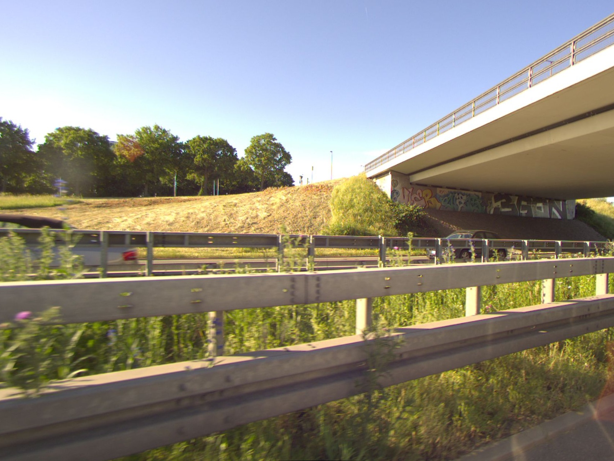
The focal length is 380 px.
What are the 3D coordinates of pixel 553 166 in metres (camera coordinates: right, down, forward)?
(16.21, -4.06, 24.26)

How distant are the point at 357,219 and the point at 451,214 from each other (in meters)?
12.7

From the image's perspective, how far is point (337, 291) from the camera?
97.2 inches

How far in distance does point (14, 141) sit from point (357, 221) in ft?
233

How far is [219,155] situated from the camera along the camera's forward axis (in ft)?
231

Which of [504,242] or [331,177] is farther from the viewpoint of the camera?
[331,177]

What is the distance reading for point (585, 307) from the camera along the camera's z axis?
372 centimetres

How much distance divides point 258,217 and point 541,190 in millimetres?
32804

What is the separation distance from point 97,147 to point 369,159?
52861 millimetres

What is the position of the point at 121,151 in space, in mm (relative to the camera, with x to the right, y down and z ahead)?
(-32300, -13254, 67329)

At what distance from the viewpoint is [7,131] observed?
67.7 metres

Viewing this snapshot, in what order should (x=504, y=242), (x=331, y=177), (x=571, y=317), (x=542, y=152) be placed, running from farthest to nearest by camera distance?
(x=331, y=177) > (x=542, y=152) > (x=504, y=242) > (x=571, y=317)

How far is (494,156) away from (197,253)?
2034cm

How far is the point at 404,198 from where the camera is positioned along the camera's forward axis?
1412 inches

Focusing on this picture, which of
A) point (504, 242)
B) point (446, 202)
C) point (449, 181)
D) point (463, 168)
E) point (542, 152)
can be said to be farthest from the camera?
point (446, 202)

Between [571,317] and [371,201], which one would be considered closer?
[571,317]

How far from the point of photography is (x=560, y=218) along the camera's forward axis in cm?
4784

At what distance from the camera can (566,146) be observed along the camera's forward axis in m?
17.9

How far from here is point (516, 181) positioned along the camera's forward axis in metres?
34.1

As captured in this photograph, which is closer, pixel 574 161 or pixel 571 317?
pixel 571 317

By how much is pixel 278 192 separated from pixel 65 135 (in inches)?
2054

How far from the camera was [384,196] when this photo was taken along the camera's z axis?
35.4 meters

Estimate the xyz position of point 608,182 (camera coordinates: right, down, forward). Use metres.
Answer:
(26.73, -4.08, 32.58)
